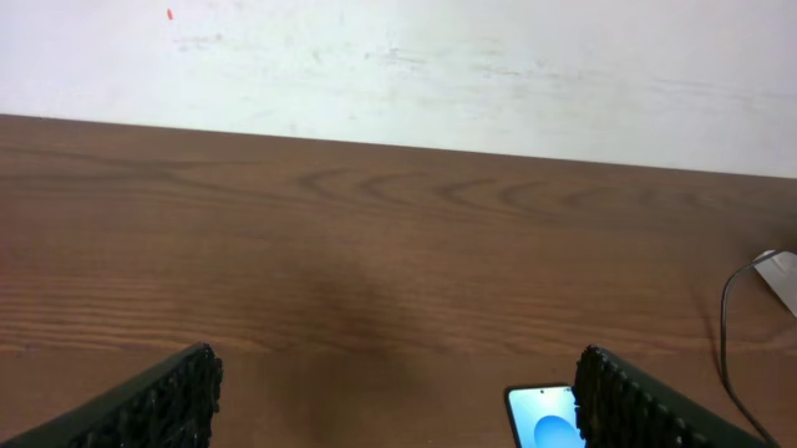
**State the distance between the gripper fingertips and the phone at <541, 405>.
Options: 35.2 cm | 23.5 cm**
35.2 cm

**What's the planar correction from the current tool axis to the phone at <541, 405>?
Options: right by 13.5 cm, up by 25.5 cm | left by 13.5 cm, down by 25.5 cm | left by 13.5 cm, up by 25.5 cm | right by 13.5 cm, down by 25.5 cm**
right by 13.5 cm, down by 25.5 cm

